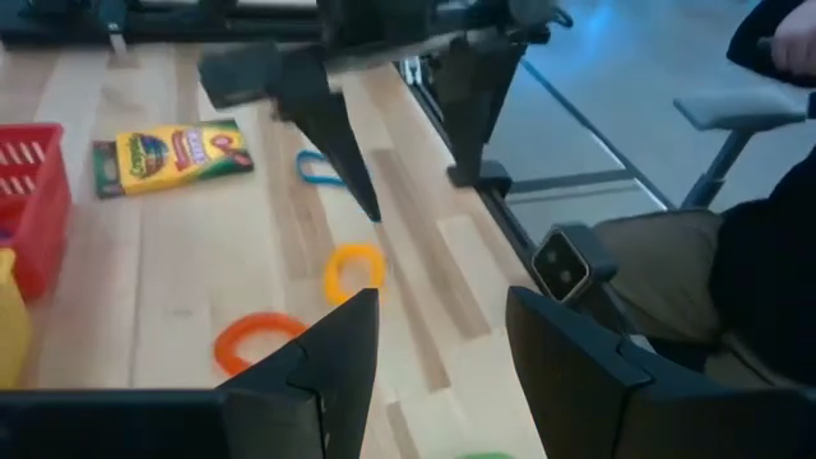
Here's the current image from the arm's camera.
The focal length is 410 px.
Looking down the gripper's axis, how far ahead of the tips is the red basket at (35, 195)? 129 mm
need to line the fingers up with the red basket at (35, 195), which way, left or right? Left
